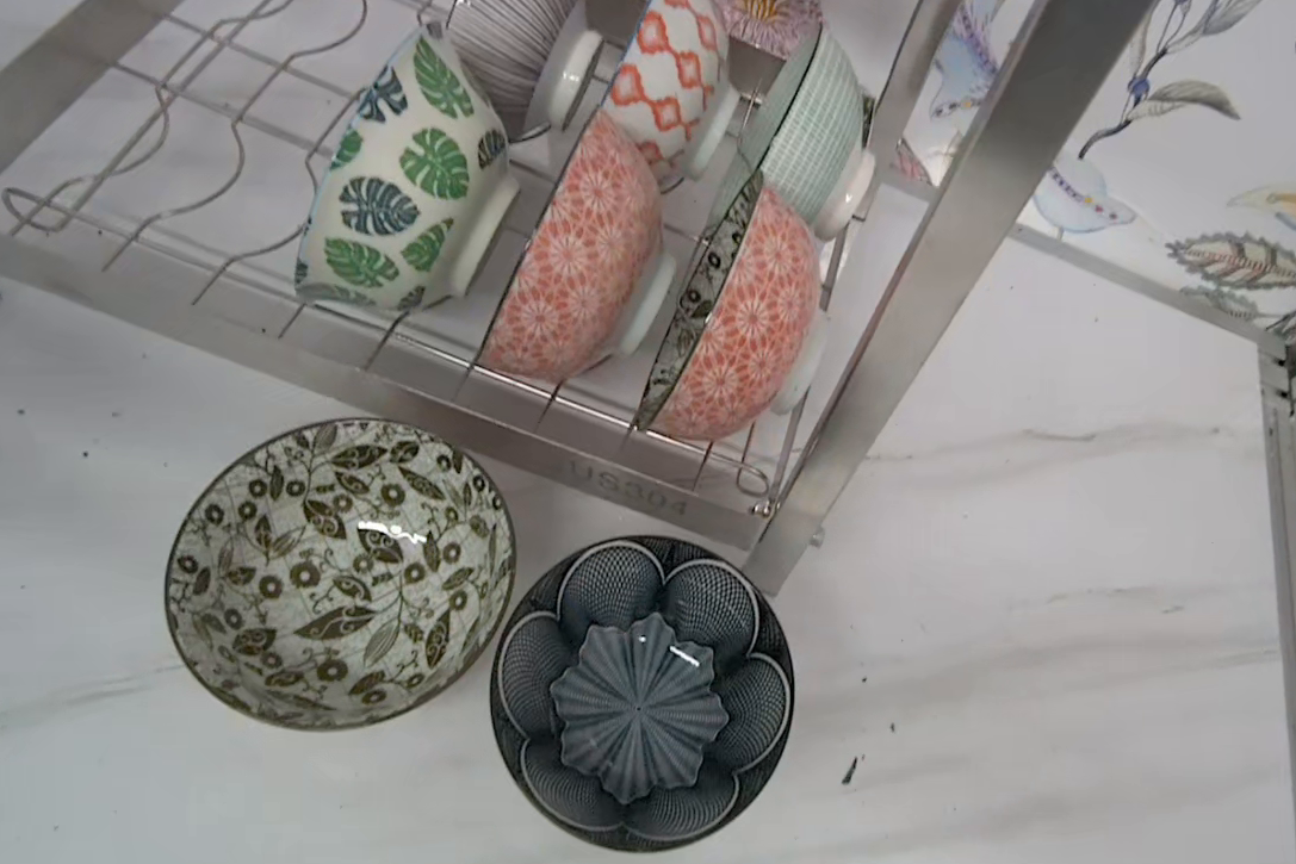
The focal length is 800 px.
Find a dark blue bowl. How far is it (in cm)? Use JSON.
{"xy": [640, 694], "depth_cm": 34.5}
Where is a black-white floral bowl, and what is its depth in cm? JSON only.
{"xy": [342, 569], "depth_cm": 34.0}
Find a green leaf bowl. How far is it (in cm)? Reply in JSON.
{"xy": [396, 181], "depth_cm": 29.8}
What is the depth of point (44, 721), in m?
0.301
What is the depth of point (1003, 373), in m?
0.501
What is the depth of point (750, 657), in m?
0.335
